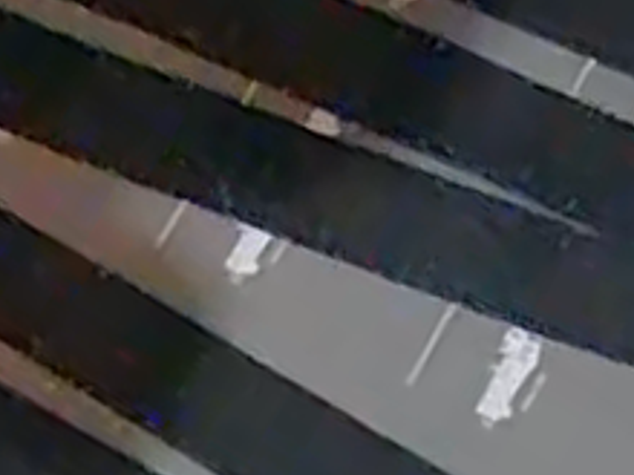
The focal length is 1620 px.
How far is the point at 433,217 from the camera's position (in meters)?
0.36

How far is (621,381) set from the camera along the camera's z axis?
1.166 feet

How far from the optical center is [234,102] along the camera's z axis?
1.204 feet

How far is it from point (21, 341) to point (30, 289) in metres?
0.01

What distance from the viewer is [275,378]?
35.4 cm

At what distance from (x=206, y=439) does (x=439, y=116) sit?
88 millimetres

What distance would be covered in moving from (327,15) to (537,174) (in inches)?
2.33

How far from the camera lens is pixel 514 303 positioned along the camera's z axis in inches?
14.06

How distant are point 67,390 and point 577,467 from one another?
0.11 metres

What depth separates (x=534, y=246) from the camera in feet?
1.18

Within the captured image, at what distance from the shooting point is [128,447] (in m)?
0.35

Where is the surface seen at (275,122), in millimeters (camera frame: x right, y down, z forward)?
(-9, -26, 365)

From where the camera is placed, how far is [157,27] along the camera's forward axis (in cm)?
37.3

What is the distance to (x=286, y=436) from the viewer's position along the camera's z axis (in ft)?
1.15

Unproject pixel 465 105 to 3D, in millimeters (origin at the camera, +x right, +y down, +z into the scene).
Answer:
(33, -30, 364)

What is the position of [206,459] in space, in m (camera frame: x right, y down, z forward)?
(-0.024, 0.048, 0.349)

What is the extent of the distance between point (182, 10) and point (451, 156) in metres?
0.07

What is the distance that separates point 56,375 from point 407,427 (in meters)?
0.08
